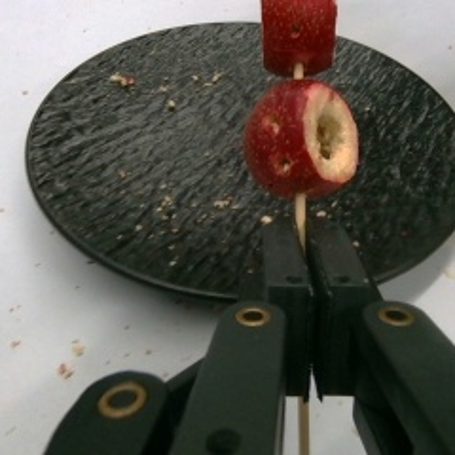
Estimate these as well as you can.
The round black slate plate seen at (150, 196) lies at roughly eighteen centimetres from the camera.
